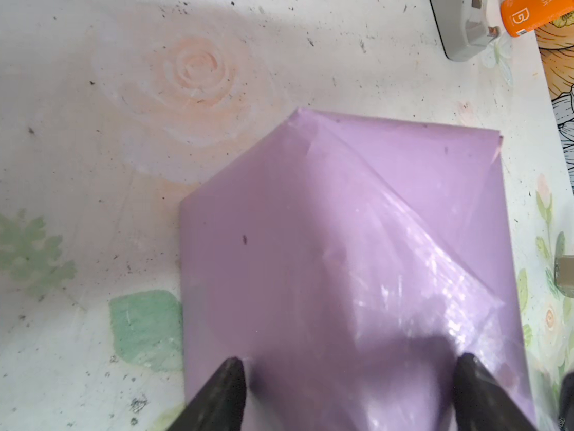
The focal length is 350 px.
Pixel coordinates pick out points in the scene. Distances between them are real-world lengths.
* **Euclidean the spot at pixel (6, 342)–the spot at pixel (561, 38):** 75.5 cm
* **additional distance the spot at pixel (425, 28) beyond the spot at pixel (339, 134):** 24.2 cm
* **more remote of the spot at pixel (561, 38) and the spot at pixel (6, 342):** the spot at pixel (561, 38)
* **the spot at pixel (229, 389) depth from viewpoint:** 9.3 cm
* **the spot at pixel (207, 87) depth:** 20.3 cm
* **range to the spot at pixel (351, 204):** 7.8 cm
